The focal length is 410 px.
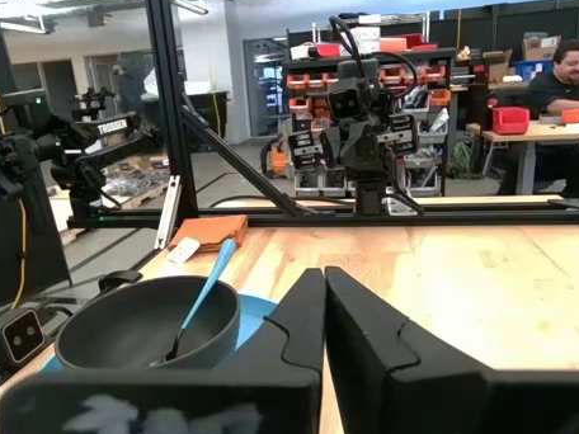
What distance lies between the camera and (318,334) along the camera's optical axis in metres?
0.068

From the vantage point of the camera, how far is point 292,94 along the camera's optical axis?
2375 mm

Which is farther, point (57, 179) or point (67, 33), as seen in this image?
point (67, 33)

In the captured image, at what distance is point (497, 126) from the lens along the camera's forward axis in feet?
7.420

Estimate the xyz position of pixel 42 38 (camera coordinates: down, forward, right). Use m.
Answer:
(-2.064, 4.629, -2.857)

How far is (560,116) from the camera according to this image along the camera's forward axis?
7.838 feet

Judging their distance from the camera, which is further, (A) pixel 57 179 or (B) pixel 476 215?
(A) pixel 57 179

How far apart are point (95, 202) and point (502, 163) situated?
244.3cm

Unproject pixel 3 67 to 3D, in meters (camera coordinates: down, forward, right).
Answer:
(-0.753, 2.014, -1.444)

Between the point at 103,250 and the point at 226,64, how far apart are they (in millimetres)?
3163

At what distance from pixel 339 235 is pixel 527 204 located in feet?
1.162

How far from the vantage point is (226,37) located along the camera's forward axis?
5.024 metres

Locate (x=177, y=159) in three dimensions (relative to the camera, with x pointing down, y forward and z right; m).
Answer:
(-0.108, 0.763, -0.211)

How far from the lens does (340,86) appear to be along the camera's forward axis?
0.586 metres

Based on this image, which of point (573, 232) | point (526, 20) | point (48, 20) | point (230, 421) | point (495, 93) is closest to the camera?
point (230, 421)

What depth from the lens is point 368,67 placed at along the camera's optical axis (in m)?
0.615

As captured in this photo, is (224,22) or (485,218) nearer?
(485,218)

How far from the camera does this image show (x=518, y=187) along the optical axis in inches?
101.28

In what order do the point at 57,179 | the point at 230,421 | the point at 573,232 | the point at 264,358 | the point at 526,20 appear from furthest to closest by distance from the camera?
the point at 526,20
the point at 57,179
the point at 573,232
the point at 264,358
the point at 230,421

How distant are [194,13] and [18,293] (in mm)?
4110

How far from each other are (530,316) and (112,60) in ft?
17.628

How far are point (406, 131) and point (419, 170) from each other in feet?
6.128

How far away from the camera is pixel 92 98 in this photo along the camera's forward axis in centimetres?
404.9
